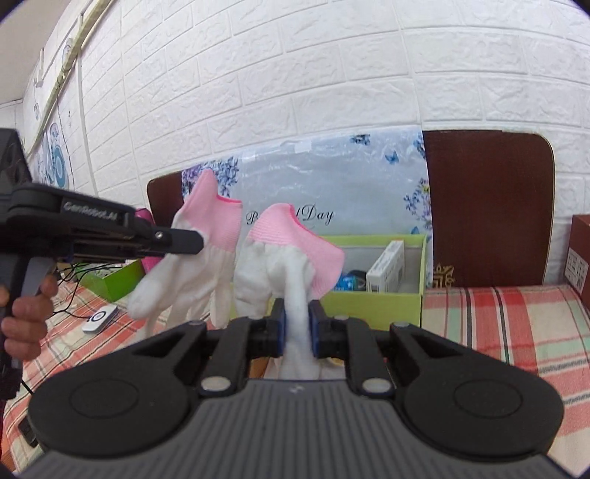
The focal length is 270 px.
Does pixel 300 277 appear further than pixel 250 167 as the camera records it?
No

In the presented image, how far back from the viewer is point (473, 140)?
30.9cm

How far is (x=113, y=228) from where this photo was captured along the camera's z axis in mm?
133

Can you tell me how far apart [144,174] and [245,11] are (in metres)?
0.490

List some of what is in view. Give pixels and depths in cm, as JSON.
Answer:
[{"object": "brown headboard", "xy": [486, 206], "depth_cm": 33.0}, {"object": "open green box", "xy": [375, 306], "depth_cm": 27.8}, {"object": "plaid cloth", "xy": [497, 324], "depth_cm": 27.5}]

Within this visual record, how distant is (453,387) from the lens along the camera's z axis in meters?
0.049

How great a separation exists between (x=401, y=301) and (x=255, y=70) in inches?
17.46

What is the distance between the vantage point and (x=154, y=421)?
0.039 m

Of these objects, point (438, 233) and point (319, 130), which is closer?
point (438, 233)

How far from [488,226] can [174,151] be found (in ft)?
2.122

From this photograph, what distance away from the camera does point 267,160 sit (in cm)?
45.8

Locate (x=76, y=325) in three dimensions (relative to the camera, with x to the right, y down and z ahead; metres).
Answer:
(-0.511, 0.204, 0.464)

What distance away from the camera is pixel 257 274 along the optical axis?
163mm

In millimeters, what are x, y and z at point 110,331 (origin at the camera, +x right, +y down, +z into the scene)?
(-377, 189, 440)

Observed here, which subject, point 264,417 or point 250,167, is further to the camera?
point 250,167

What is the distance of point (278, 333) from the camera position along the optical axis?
0.096 m

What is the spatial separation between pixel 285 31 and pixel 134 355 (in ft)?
1.647

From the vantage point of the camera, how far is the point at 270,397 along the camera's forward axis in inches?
2.07
